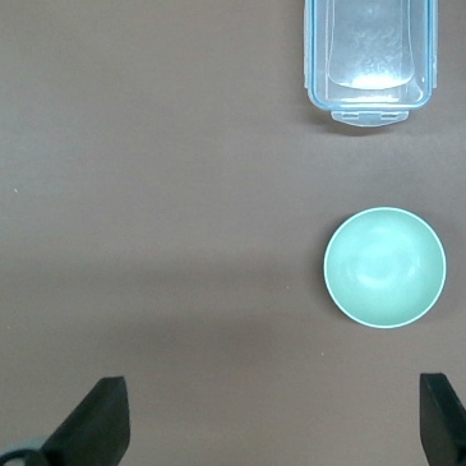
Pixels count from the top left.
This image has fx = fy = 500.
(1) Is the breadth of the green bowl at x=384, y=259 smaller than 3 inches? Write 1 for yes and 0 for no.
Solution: 0
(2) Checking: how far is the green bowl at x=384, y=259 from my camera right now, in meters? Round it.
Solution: Approx. 0.58 meters
